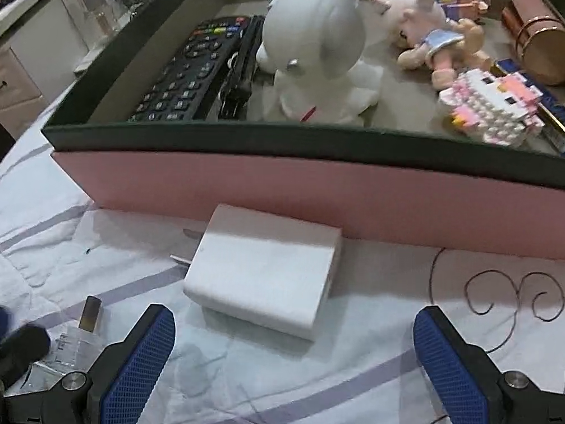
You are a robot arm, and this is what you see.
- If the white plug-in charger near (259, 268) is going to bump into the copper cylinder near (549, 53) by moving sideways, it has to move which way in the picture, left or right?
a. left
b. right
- b
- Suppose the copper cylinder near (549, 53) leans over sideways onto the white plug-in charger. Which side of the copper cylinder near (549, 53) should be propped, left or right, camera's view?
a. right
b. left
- b
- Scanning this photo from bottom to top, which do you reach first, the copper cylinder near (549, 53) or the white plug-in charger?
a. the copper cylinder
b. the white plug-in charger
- b
